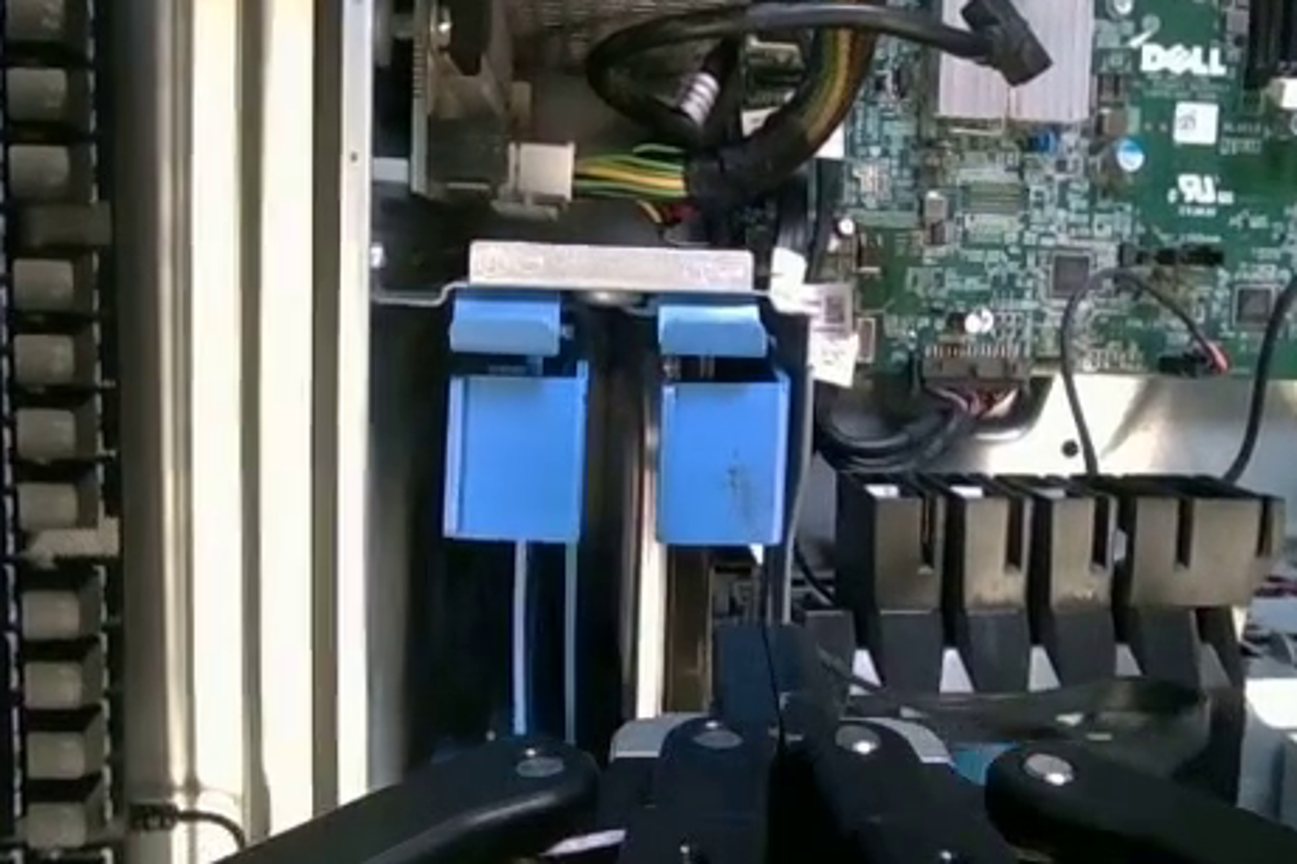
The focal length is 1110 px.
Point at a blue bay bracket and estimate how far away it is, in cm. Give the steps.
Position in the image: (724, 417)
Edge pixels: (723, 302), (723, 544)
Size in the image = 544 − 302 = 242 px
True size ≈ 3.9 cm
Distance from the camera = focal length × true size / size in the image = 1110 × 3.9 / 242 = 17.9 cm
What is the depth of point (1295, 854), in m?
0.09
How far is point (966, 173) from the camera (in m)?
0.32
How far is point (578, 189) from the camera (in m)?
0.23
